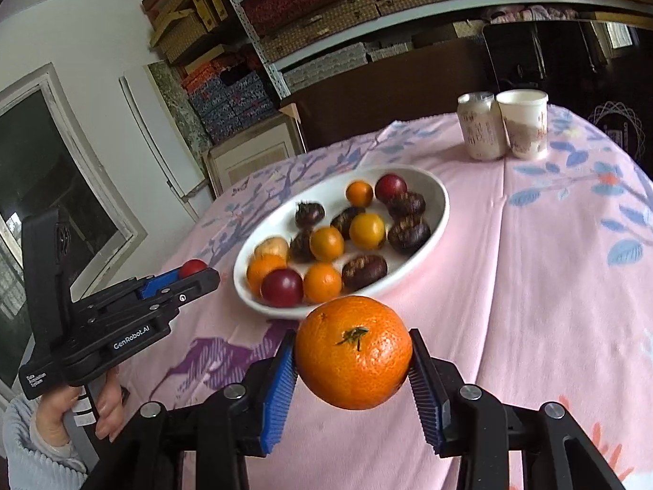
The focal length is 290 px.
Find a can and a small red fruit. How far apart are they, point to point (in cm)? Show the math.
Can: at (479, 113), depth ≈ 32.2 cm
Small red fruit: at (390, 184), depth ≈ 33.5 cm
Gap across the image ≈ 16.0 cm
Depth gap = 33.5 − 32.2 = 1.3 cm
Straight-line distance = √(gap across the image² + depth gap²) = √(16.0² + 1.3²) = 16.1 cm
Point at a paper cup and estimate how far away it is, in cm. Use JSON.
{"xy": [524, 107], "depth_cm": 27.5}
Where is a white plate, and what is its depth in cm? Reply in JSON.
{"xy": [329, 192], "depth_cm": 41.7}
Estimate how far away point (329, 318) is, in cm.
10.3
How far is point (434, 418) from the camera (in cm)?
7.1
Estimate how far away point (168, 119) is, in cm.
123.3
